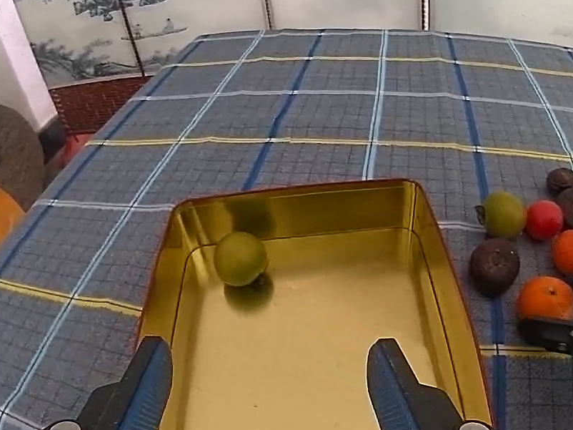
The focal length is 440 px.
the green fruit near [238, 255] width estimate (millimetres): 37
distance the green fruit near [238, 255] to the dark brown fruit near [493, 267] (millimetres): 171
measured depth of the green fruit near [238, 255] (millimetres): 293
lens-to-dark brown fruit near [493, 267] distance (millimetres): 262
